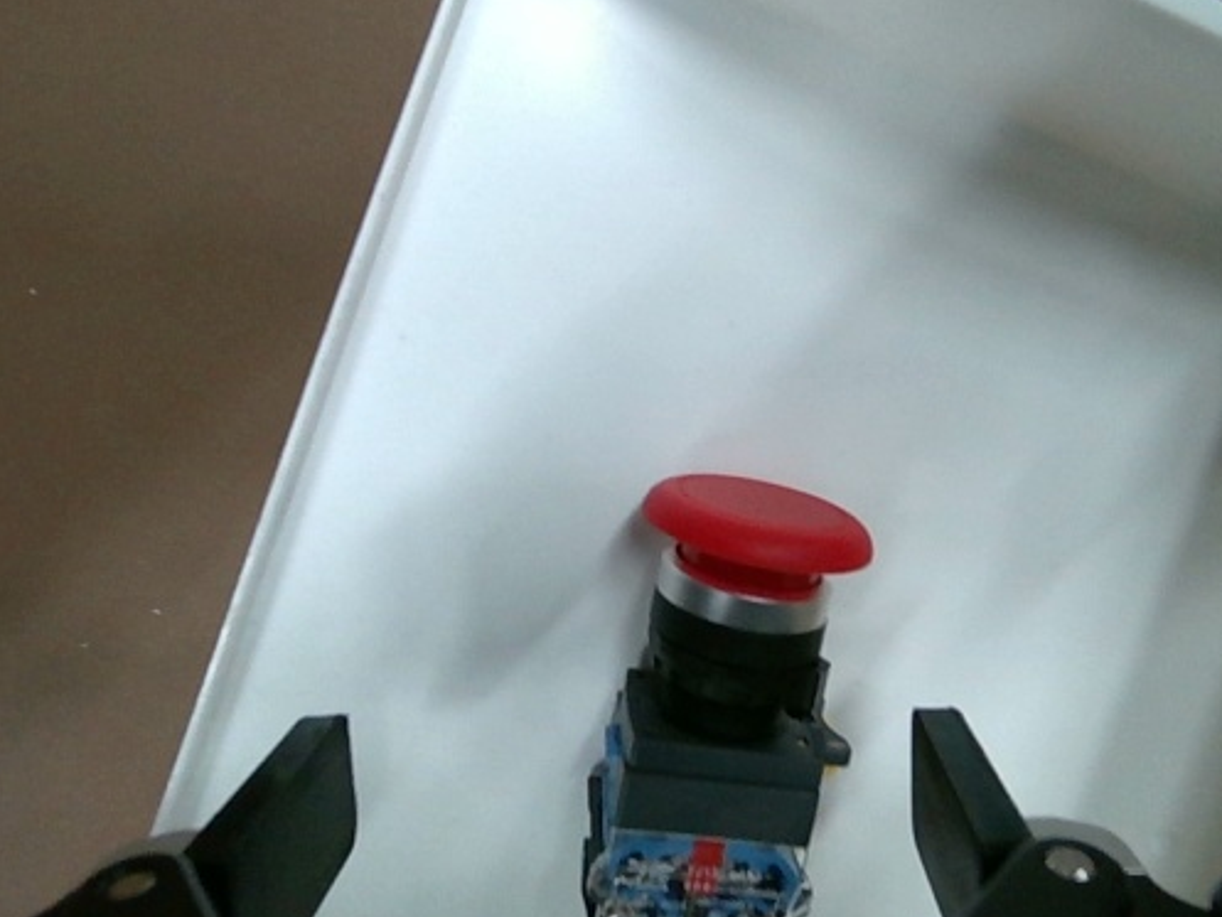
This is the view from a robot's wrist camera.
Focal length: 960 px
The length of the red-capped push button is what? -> Approx. 1.4 inches
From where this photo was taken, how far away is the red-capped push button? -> Approx. 5.7 inches
